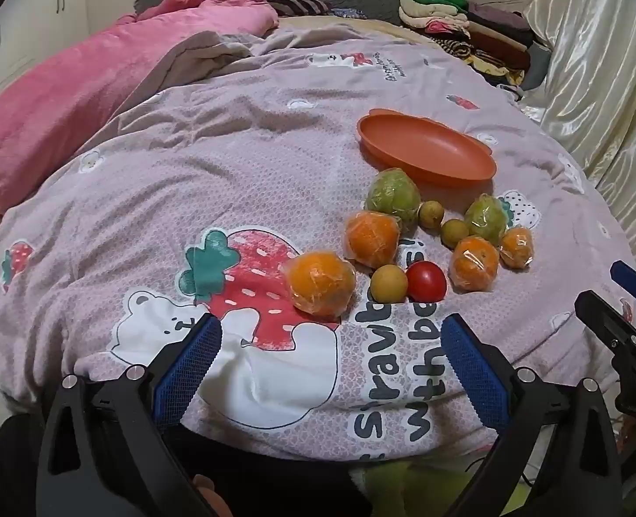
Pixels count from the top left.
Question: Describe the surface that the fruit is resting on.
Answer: The fruit is resting on a bed covered with a printed quilt.

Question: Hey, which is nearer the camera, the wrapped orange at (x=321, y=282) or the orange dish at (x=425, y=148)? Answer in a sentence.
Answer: When the wrapped orange at (x=321, y=282) and the orange dish at (x=425, y=148) are compared by distance to the camera, the closer is the wrapped orange.

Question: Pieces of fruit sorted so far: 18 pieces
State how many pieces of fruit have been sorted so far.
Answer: 18 pieces

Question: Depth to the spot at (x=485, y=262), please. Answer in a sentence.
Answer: In this image, the depth of the spot at (x=485, y=262) is roughly 17.4 cm.

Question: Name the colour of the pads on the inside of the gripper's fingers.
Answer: Blue

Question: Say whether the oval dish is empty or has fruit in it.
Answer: Empty

